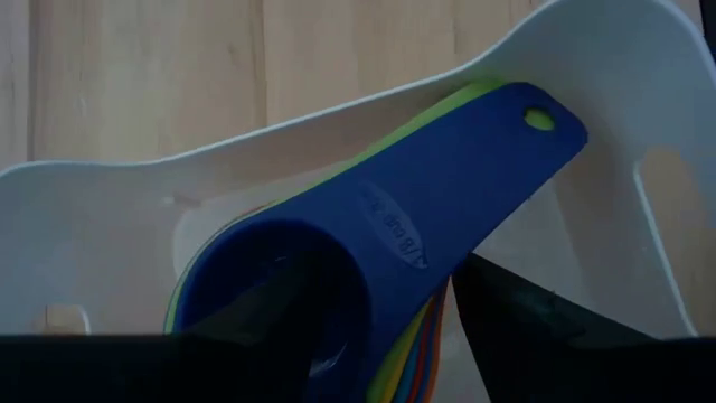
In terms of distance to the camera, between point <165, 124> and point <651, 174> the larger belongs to point <165, 124>.
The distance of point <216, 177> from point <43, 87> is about 115 mm.
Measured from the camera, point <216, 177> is 181 mm away.
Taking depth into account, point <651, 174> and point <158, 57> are 245 mm apart.
